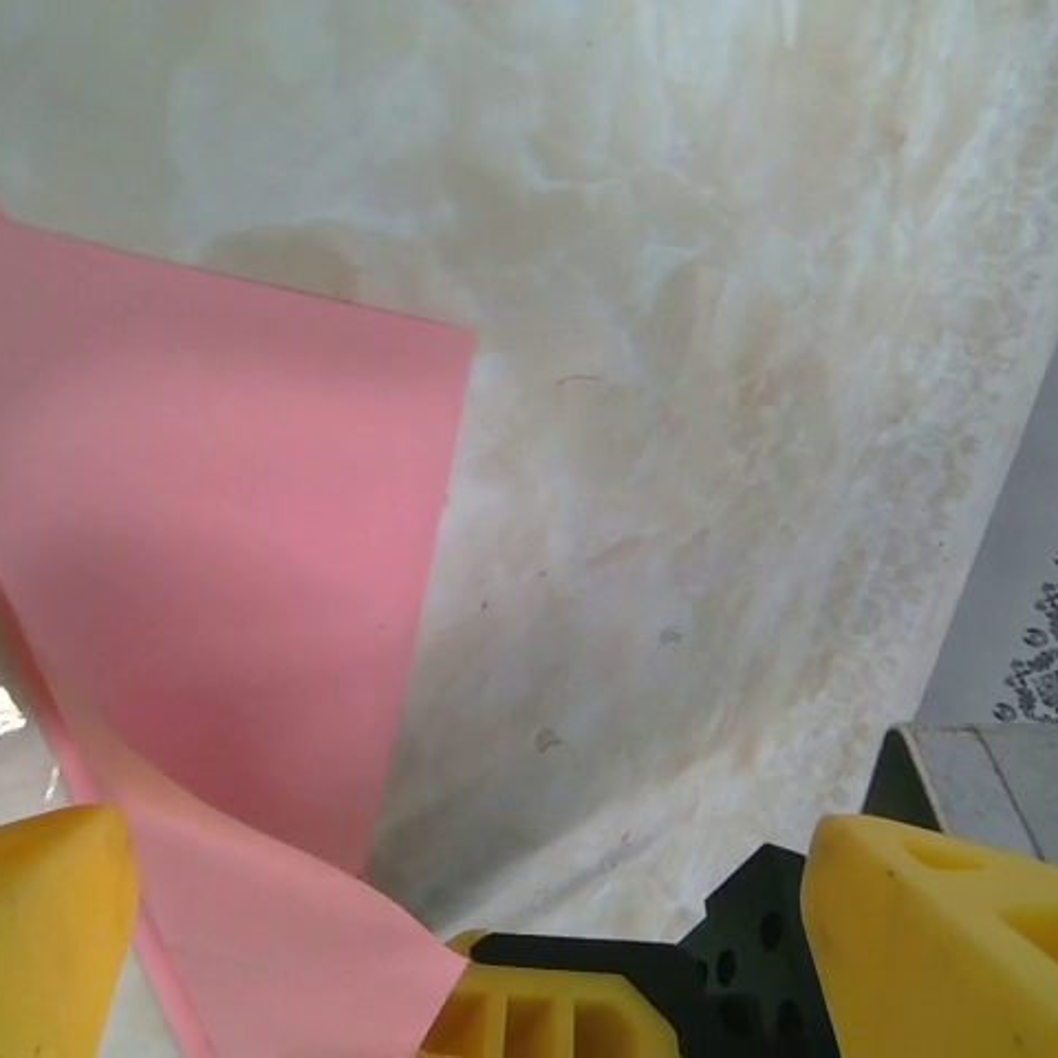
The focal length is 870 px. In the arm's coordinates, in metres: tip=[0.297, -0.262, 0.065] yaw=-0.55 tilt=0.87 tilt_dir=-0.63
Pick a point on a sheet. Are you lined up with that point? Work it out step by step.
Sheet: at (217, 508)
Going straight down, the gripper lands at: (213, 673)
Offset right in the image ≈ 0.005 m
Offset up in the image ≈ 0.024 m
Image right, in the arm's axes = (cos(yaw), sin(yaw)) = (cos(-0.55), sin(-0.55)) = (0.853, -0.523)
Image up, in the arm's axes = (-sin(yaw), cos(yaw)) = (0.523, 0.853)
Move = offset right × image right + offset up × image up = 0.005 × (0.853, -0.523) + 0.024 × (0.523, 0.853) = (0.017, 0.018) m
New position = tip + move = (0.297, -0.262) + (0.017, 0.018) = (0.314, -0.244) m
Distance to move = √(0.017² + 0.018²) = 0.025 m
Lined up (within 0.02 m)? 0.025 ≥ 0.02, so no
